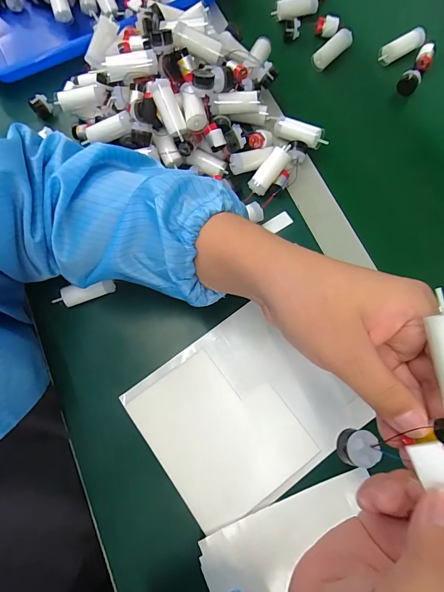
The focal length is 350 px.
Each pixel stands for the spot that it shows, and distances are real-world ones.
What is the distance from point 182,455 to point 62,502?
0.100 m

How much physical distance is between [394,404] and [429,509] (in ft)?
0.158

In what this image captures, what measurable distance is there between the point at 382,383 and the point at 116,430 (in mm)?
246

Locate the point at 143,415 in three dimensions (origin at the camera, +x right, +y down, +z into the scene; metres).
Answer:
(-0.072, 0.109, 0.317)

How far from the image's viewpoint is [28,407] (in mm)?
263

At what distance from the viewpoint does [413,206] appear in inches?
20.79

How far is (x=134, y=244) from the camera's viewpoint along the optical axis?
0.255 meters

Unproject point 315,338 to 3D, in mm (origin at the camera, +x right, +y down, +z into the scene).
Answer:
(52, 23, 191)

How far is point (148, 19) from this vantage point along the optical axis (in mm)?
362

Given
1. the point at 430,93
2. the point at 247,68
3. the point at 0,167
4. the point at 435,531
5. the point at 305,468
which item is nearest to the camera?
the point at 435,531

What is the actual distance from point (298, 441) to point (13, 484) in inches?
8.64

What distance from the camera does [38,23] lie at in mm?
445

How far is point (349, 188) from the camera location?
1.657 ft

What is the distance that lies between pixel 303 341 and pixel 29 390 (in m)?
0.214

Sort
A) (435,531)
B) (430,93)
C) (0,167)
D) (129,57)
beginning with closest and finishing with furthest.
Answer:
(435,531), (0,167), (129,57), (430,93)

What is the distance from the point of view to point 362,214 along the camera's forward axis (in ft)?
1.756

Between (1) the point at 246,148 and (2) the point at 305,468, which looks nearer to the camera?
(2) the point at 305,468

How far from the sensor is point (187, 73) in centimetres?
34.2

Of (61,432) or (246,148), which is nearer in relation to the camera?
(61,432)

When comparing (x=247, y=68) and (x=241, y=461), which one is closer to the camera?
(x=241, y=461)

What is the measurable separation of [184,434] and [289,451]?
0.312 feet

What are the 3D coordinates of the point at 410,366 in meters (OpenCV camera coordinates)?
(0.111, 0.042, 0.205)

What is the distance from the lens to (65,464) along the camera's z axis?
0.300 m
